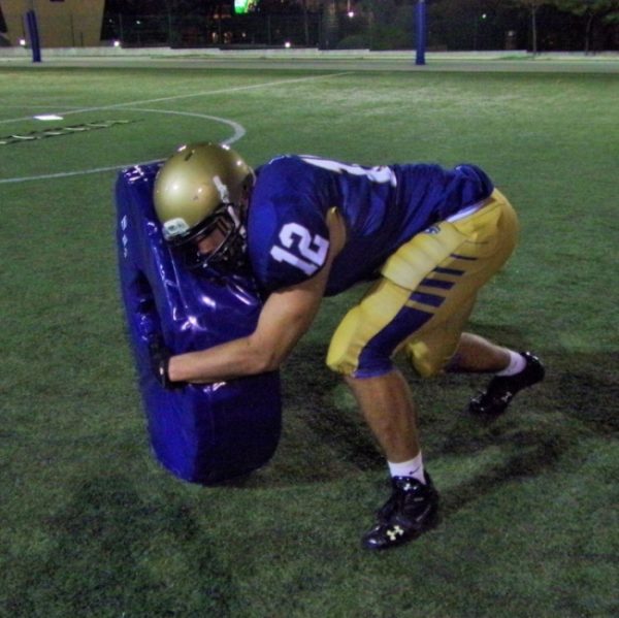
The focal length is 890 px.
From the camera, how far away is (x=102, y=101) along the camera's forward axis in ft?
51.0

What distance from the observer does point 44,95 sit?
17.0 metres

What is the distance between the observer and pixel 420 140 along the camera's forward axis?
1006 cm

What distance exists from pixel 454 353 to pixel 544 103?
454 inches

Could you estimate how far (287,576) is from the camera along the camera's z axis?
2.50 m

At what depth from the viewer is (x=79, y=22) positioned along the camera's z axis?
143 ft

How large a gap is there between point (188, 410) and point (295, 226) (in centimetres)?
74

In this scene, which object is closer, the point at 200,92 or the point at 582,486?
the point at 582,486

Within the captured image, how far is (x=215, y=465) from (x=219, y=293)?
59 cm

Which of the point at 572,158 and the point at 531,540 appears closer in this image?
the point at 531,540

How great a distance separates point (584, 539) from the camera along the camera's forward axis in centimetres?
265

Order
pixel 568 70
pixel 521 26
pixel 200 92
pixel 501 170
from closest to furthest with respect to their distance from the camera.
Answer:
pixel 501 170 → pixel 200 92 → pixel 568 70 → pixel 521 26

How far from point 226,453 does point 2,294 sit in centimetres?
258

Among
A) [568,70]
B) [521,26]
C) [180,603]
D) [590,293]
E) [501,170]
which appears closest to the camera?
[180,603]

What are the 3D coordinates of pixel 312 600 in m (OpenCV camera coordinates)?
(0.01, 0.79, 2.40)

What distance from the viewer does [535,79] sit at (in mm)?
17891

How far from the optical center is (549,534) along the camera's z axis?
2.67 meters

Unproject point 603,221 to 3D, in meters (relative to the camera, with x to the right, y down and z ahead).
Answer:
(2.06, -0.62, 6.23)

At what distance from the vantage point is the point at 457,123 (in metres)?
11.5

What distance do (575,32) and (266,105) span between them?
23484mm

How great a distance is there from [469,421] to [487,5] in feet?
122

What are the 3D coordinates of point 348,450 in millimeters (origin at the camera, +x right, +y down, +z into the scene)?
(139, 507, 3188)

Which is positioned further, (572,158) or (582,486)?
(572,158)
